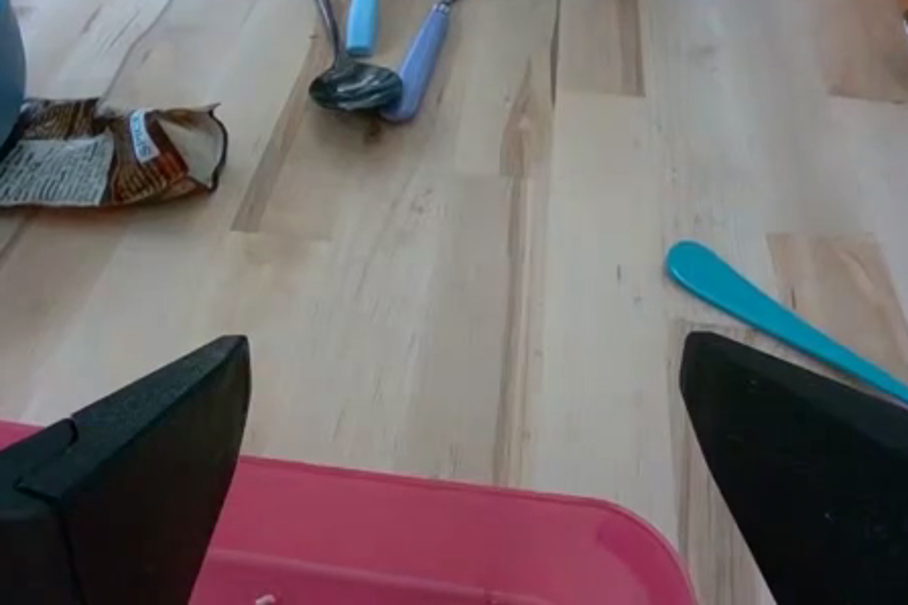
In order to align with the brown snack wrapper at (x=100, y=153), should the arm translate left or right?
Left
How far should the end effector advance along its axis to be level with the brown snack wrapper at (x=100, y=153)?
19.4 cm
